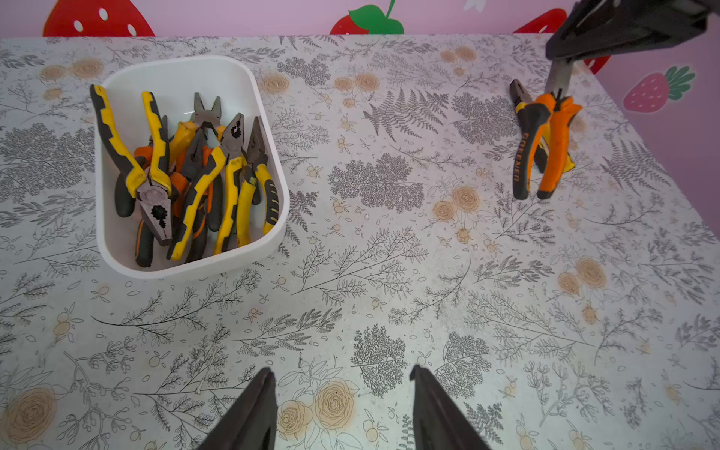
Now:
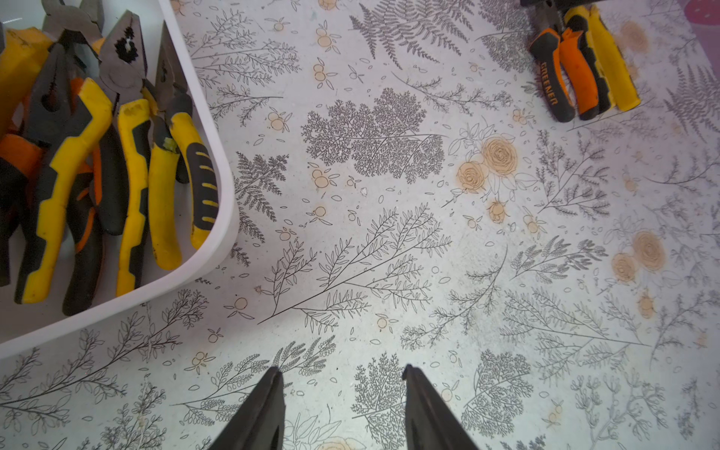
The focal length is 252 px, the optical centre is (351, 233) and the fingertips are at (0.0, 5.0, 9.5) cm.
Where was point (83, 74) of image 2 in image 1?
[206, 144]
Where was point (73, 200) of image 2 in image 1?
[197, 209]
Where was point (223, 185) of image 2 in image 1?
[284, 201]
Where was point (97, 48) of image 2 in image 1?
[220, 131]
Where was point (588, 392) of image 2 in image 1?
[539, 375]
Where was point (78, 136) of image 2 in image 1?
[209, 174]
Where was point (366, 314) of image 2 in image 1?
[364, 296]
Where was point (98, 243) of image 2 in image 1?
[205, 234]
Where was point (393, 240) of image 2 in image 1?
[385, 249]
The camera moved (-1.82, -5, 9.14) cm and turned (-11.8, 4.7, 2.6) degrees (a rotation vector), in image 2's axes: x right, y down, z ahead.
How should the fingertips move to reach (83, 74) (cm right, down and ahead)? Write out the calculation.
Match in image 1: (206, 144)
Lens distortion: small
Without the rotation = (206, 144) rotated by (11.8, -4.7, -2.6) degrees = (154, 81)
Disparity in x = 154 - 83 = 71 px
Pixels from centre = 154 - 351 = -197 px
Depth = (focal length × move right - pixels from centre × move ahead) / disparity = (252 × (-1.82) - (-197) × 9.14) / 71 = (-458.64 - (-1800.58)) / 71 = 1341.94 / 71 = 18.9 cm
Right of the camera ≈ -20.1 cm
Down from the camera ≈ -11.2 cm
From the fingertips = (right, down, depth) - fingertips = (-20.1, -11.2, 18.9) - (0.0, 5.0, 9.5) = (-20.1, -16.2, 9.4) cm
Between the fingers? no
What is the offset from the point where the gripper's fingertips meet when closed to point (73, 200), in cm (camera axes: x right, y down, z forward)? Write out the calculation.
Match in image 1: (197, 209)
Lens distortion: small
Without the rotation = (197, 209) rotated by (11.8, -4.7, -2.6) degrees = (158, 160)
Disparity in x = 158 - 73 = 85 px
Pixels from centre = 158 - 351 = -193 px
Depth = (focal length × move right - pixels from centre × move ahead) / disparity = (252 × (-1.82) - (-193) × 9.14) / 85 = (-458.64 - (-1764.02)) / 85 = 1305.38 / 85 = 15.4 cm
Right of the camera = (x - centre x) × depth / focal length = (73 - 351) × 15.4 / 252 = -17.0 cm
Down from the camera = (y - centre y) × depth / focal length = (200 - 233) × 15.4 / 252 = -2.0 cm
From the fingertips = (right, down, depth) - fingertips = (-17.0, -2.0, 15.4) - (0.0, 5.0, 9.5) = (-17.0, -7.0, 5.9) cm
Between the fingers? no
